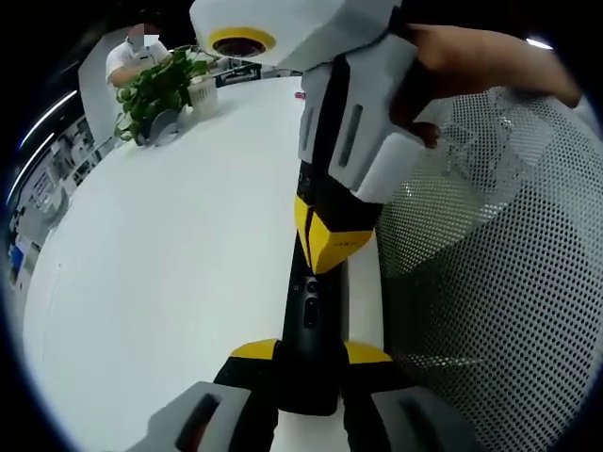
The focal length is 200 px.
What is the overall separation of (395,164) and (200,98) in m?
0.599

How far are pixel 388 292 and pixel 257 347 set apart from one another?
10.7cm

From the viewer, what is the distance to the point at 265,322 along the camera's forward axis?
0.441ft

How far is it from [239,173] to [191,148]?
0.631ft

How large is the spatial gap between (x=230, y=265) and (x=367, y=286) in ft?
0.383

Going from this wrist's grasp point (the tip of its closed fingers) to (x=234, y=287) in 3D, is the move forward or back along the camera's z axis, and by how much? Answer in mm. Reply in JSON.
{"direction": "forward", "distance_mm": 26}

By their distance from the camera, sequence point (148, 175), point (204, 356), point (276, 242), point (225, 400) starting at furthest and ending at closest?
point (148, 175), point (276, 242), point (204, 356), point (225, 400)

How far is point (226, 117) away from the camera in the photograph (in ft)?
1.411

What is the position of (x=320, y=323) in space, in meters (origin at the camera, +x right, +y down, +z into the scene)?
(0.005, 0.049, 0.115)

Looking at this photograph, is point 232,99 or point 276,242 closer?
point 276,242

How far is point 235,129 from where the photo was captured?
0.358m

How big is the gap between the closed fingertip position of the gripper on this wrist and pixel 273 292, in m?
0.039

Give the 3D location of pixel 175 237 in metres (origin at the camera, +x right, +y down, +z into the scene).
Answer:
(-0.149, -0.005, 0.180)

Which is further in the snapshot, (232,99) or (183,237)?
(232,99)

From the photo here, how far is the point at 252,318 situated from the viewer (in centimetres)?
13.6

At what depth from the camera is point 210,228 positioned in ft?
0.616

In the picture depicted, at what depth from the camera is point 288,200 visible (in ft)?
0.692

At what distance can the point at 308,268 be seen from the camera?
0.141 meters

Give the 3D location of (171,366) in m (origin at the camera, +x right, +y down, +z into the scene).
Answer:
(-0.112, 0.098, 0.104)

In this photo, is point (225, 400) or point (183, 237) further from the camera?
point (183, 237)

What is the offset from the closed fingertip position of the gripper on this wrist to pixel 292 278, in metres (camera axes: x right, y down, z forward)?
(-0.012, -0.025, 0.015)

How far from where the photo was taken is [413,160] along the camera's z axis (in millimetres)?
63

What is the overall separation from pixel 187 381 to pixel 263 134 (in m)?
0.383

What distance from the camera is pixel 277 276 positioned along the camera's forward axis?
0.157 meters

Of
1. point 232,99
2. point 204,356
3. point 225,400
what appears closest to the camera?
point 225,400

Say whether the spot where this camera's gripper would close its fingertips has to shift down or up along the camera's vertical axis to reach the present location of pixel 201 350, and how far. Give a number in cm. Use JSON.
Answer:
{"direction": "down", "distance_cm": 3.1}

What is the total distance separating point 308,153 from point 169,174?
0.297m
